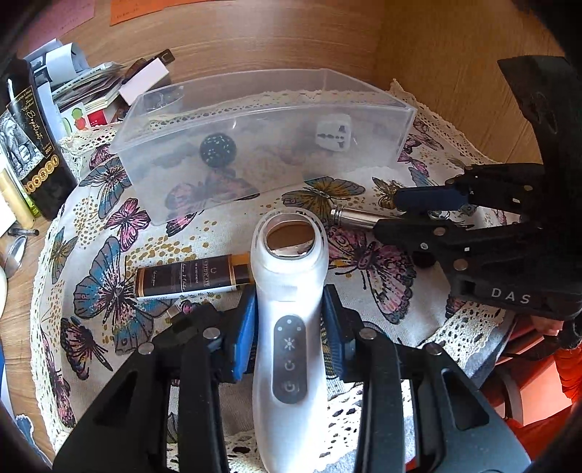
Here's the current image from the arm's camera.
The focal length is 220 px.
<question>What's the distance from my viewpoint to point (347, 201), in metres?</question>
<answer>0.179 m</answer>
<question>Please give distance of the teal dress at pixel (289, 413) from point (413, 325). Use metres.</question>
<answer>Not found</answer>
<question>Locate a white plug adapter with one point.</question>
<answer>(333, 136)</answer>
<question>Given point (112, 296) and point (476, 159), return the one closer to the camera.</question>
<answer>Point (112, 296)</answer>
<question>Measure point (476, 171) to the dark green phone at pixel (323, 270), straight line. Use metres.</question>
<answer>Not in frame</answer>
